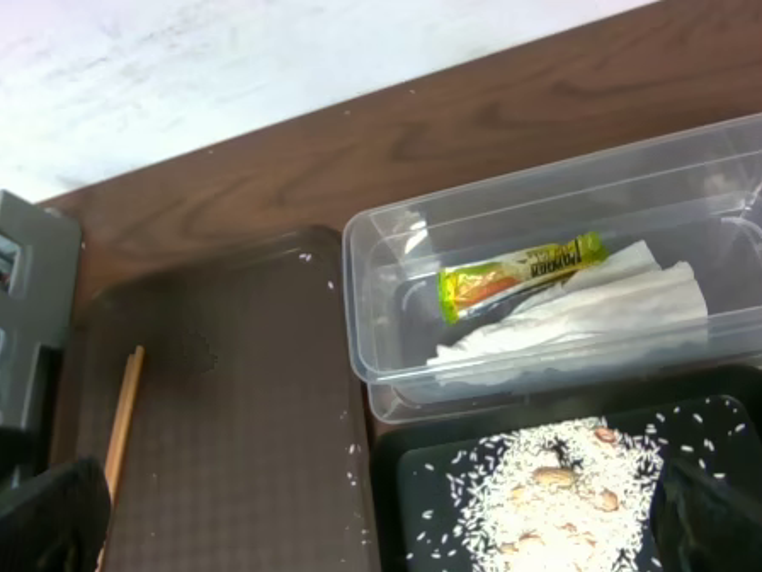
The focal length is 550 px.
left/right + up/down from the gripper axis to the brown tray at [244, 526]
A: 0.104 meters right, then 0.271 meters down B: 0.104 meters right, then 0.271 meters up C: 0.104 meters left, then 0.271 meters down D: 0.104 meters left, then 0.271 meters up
C: 0.104 meters left, then 0.271 meters down
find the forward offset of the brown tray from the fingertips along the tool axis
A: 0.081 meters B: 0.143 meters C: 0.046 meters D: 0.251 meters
D: 0.251 meters
